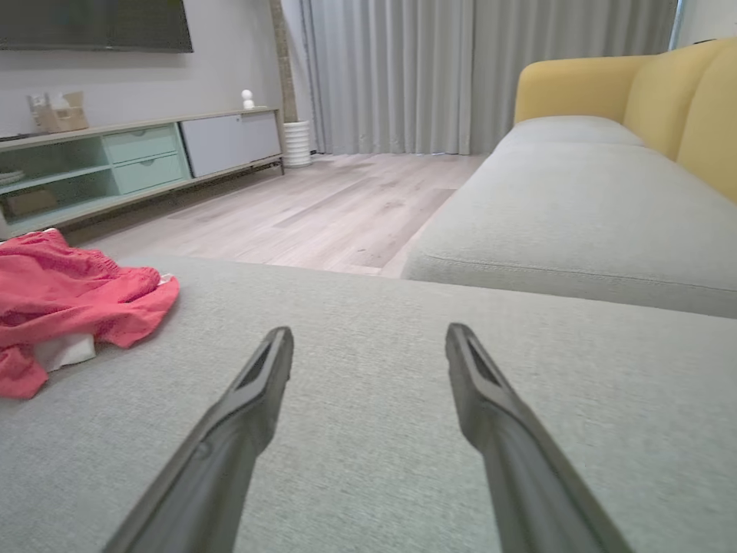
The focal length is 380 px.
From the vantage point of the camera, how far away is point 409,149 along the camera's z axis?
3669mm

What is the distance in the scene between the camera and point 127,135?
1939 mm

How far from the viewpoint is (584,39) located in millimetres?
2889

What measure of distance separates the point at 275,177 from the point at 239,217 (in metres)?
1.072

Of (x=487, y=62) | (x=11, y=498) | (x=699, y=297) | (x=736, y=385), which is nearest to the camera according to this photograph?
(x=11, y=498)

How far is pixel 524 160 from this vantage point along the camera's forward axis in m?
1.045

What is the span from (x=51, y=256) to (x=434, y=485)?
0.386 m

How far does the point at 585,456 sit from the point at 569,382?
59 mm

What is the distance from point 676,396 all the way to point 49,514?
36.7cm

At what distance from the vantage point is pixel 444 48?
3.243 meters

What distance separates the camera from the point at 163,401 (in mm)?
250

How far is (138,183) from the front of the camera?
6.619 feet

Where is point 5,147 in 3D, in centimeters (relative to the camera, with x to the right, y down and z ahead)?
(-146.7, -52.6, 150.1)

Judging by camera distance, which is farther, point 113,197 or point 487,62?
point 487,62

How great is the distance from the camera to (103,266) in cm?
39.0

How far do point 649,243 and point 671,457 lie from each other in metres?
0.423

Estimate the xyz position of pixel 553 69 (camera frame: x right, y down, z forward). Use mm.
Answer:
(1113, -1247, 2369)

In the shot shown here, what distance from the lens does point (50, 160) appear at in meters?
1.844

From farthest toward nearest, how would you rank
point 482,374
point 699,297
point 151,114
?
point 151,114
point 699,297
point 482,374

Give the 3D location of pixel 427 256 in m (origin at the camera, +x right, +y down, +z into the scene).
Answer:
(0.092, -0.030, 0.597)

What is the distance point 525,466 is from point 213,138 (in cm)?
270.3

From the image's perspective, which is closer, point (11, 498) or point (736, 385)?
point (11, 498)

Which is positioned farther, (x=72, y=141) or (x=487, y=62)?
(x=487, y=62)
